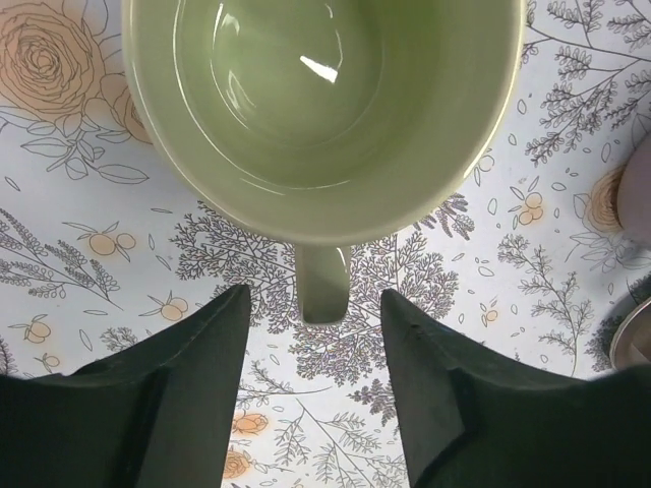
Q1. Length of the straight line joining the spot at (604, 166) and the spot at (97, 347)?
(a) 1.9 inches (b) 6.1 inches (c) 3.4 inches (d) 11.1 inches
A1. (d) 11.1 inches

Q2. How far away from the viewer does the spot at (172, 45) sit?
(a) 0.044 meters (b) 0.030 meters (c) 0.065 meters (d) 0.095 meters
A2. (d) 0.095 meters

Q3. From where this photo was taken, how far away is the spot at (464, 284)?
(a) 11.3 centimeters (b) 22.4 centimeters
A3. (b) 22.4 centimeters

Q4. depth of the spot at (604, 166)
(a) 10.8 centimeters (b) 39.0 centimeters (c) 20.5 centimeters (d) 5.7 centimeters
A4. (c) 20.5 centimeters

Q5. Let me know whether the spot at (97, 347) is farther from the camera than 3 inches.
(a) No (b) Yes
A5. (b) Yes

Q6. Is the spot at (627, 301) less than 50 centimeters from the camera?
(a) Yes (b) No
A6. (a) Yes

